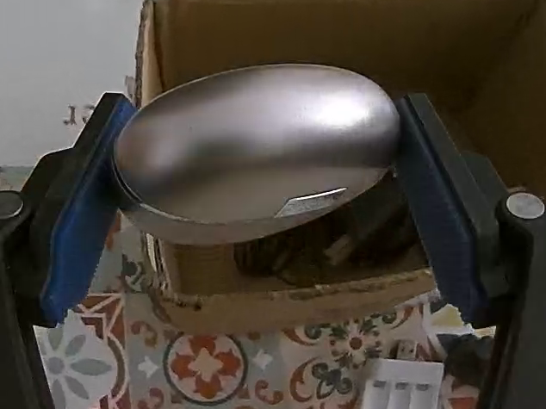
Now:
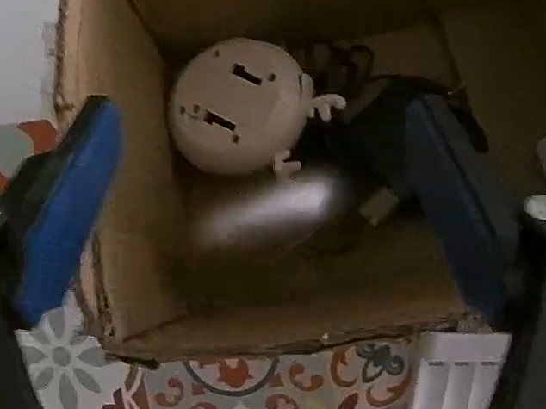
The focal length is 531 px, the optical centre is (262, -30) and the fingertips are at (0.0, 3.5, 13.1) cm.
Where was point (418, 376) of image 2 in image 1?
[364, 395]
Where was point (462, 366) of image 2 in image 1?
[401, 388]
